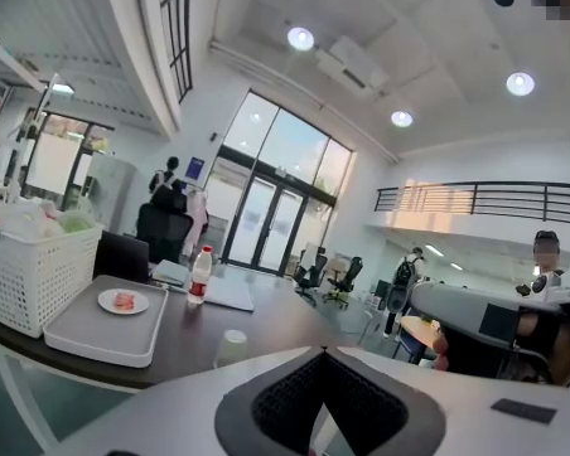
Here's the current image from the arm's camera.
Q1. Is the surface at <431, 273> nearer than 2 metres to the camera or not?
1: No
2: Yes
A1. 1

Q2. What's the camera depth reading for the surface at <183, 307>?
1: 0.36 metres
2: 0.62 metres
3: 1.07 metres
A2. 2

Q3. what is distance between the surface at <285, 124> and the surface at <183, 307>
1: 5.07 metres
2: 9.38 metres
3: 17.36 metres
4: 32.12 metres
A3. 1

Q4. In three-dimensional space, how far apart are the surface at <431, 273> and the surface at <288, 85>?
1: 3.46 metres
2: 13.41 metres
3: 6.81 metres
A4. 3

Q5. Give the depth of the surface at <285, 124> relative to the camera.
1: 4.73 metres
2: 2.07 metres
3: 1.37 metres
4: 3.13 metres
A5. 1

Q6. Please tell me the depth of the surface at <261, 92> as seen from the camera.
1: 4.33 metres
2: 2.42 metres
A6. 1

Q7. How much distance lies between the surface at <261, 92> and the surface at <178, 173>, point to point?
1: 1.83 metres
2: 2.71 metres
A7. 2

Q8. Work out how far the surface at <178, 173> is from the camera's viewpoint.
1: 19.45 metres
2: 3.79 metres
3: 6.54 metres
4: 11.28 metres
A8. 2

